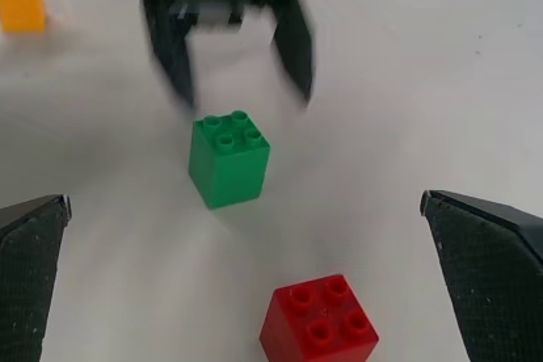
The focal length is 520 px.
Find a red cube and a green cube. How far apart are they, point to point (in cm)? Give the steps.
Red cube: pixel (318, 337), depth ≈ 18.3 cm
Green cube: pixel (230, 151), depth ≈ 25.2 cm
Difference across the image ≈ 7.5 cm
Depth difference = 25.2 - 18.3 = 6.9 cm
Distance = √(difference across the image² + depth difference²) = √(7.5² + 6.9²) = 10.2 cm
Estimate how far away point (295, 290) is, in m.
0.194
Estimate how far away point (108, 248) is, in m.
0.245
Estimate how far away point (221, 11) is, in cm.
27.4
